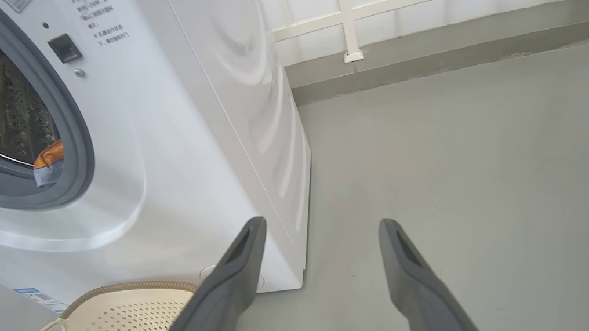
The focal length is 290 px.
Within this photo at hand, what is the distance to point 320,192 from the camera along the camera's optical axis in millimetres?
674

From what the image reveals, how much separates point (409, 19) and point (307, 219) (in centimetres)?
83.9

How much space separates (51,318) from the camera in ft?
2.135

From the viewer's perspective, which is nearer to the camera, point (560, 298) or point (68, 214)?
point (560, 298)

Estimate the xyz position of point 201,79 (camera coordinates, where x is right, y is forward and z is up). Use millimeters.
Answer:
(-93, 294, 87)

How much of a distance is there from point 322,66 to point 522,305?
2.944 ft

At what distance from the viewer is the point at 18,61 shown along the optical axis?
10.75 inches

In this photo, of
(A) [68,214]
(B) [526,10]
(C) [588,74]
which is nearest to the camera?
(A) [68,214]

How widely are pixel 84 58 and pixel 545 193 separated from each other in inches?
27.25

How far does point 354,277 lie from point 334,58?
0.816 meters

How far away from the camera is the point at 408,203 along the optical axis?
564 millimetres

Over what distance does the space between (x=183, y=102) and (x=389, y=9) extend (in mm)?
893

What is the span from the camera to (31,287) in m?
0.548

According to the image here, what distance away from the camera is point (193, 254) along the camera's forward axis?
43.0 centimetres

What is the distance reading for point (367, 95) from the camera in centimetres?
96.0

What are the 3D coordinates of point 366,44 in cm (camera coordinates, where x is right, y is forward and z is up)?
(27.2, 106.5, 45.4)

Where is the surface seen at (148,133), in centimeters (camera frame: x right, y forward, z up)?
(-14.8, 29.7, 3.2)

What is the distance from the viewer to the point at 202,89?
0.291 m

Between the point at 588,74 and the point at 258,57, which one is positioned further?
the point at 588,74

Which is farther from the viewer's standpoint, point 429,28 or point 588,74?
point 429,28

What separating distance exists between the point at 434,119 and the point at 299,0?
1.925ft

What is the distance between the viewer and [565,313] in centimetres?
33.1

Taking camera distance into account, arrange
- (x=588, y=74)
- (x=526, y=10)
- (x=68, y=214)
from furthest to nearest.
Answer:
(x=526, y=10), (x=588, y=74), (x=68, y=214)
